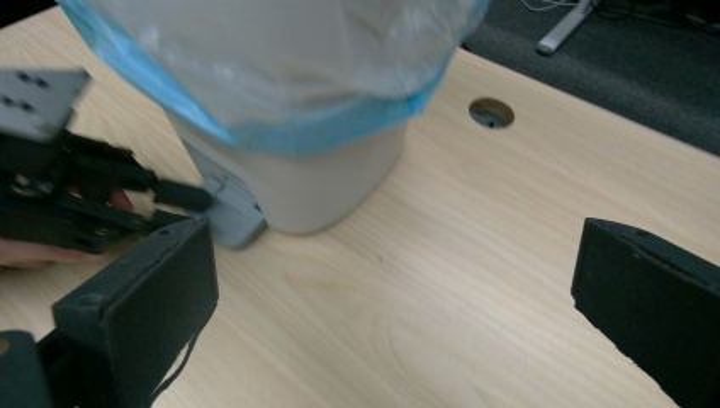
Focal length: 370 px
Q: Could you estimate how far point (221,124) is from the camera?
A) 178 millimeters
B) 352 millimeters
C) 90 millimeters
A: A
Q: Could you estimate how far point (335,315) is from the camera?
A) 410 millimeters
B) 273 millimeters
C) 615 millimeters
D) 923 millimeters
A: B
Q: Could you estimate how far point (571,181) is from the camera?
A) 190 millimeters
B) 351 millimeters
A: B
Q: Could you estimate how far point (495,332) is from the camera?
A) 527 millimeters
B) 271 millimeters
C) 139 millimeters
A: B
Q: Could you estimate how far point (301,67) is from the camera?
A) 164 millimeters
B) 309 millimeters
A: A
